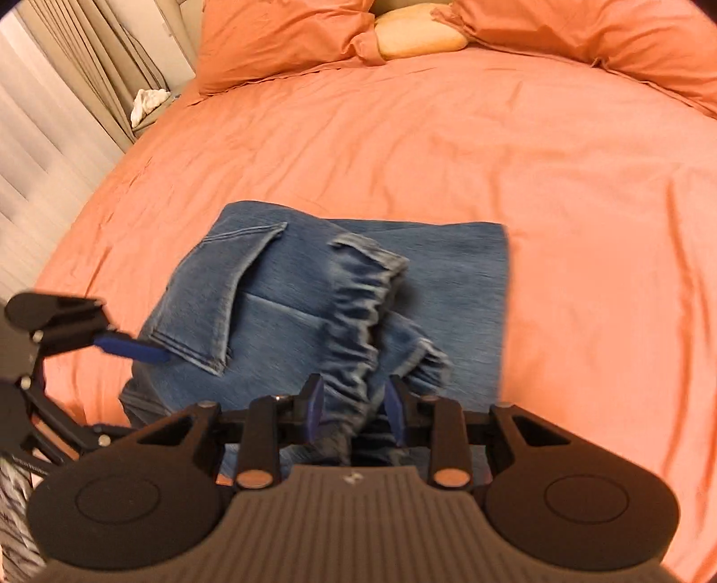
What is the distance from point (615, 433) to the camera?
202 mm

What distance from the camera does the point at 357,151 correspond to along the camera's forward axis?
0.47 meters

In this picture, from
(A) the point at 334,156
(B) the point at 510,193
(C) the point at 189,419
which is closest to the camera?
(C) the point at 189,419

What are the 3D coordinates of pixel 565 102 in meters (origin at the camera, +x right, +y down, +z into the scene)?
(0.335, -0.326, 0.385)

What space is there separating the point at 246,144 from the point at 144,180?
38.8cm

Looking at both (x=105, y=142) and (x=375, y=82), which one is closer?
(x=375, y=82)

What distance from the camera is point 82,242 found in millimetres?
740

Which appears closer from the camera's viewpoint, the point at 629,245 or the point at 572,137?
the point at 629,245

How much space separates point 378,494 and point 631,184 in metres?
0.46

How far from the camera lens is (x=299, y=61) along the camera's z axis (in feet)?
2.08

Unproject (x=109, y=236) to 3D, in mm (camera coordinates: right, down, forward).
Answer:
(-654, -178, 679)

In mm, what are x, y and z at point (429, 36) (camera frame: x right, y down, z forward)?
(145, -543, 502)

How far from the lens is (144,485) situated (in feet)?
0.15

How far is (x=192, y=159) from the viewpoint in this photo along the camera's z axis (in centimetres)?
66.5

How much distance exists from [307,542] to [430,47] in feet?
2.45

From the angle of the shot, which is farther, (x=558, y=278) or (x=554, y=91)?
(x=554, y=91)

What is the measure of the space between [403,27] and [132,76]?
56.46 inches

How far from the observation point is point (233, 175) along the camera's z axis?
0.56 meters

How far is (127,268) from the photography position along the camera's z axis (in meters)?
0.57

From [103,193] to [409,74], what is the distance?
1038 millimetres

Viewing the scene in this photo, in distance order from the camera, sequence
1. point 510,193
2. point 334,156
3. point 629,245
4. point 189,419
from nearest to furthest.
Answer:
point 189,419 < point 629,245 < point 510,193 < point 334,156

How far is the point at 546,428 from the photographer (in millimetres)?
72

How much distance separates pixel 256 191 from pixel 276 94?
355 mm
